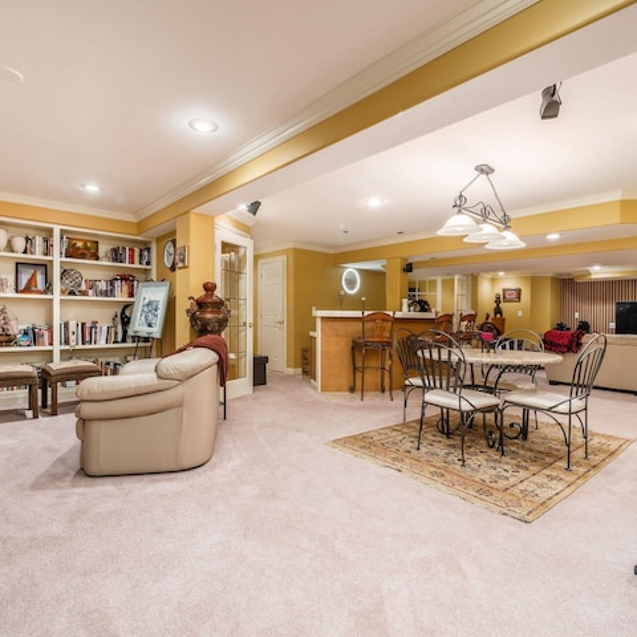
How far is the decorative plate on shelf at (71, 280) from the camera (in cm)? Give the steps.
Opposite edges: (71, 268), (71, 295)
True size ≈ 36.2 cm
Apparent size = 295 − 268 = 27 px
Focal length ≈ 380 px
Distance from the camera = focal length × true size ÷ apparent size = 380 × 36.2 ÷ 27 = 509.5 cm
